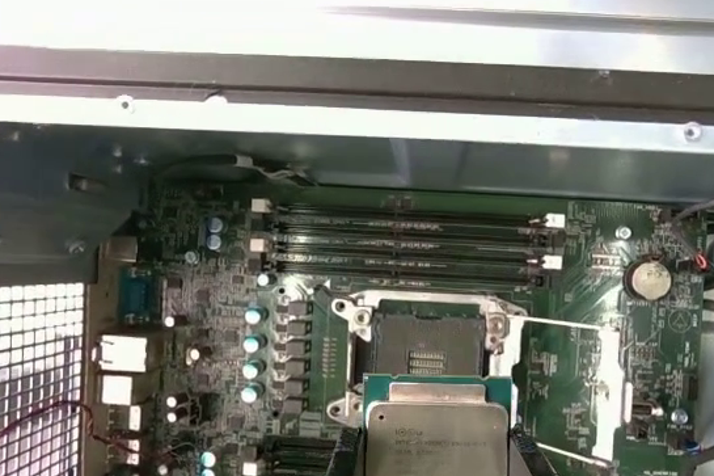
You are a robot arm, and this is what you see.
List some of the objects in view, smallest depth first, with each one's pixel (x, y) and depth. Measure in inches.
1. black cable: [246, 164], 9.4 in
2. black RAM slot: [539, 279], 10.4 in
3. black RAM slot: [443, 218], 10.8 in
4. black RAM slot: [273, 442], 10.8 in
5. black RAM slot: [288, 460], 10.9 in

